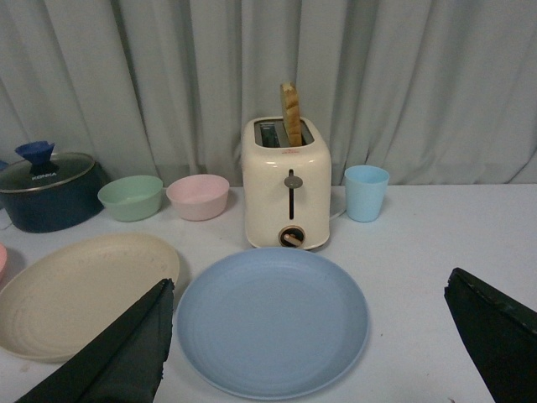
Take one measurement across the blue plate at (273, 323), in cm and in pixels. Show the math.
Physical size ≈ 21.8 cm
Edge pixels: (177, 323), (367, 323)
Size in pixels = 367 - 177 = 190 px
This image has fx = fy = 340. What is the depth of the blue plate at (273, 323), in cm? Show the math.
Distance = focal length · physical size / size in pixels = 340 · 21.8 / 190 = 39.0 cm
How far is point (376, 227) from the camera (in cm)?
58.5
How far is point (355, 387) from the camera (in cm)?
33.9
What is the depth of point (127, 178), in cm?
67.5
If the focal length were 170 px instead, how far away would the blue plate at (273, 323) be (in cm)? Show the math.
Distance = focal length · physical size / size in pixels = 170 · 21.8 / 190 = 19.5 cm
